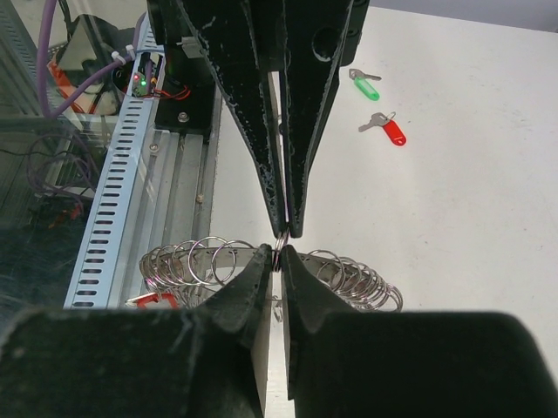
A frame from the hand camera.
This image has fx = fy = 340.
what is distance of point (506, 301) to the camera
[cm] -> It's about 37.9 centimeters away.
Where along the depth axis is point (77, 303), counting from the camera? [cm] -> It's 31.7 centimeters away.
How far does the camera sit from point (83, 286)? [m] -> I'd say 0.325 meters.
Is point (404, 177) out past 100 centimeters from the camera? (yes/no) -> no
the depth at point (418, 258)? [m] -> Roughly 0.390 meters from the viewpoint.
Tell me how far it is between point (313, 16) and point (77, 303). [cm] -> About 33.2 centimeters apart.
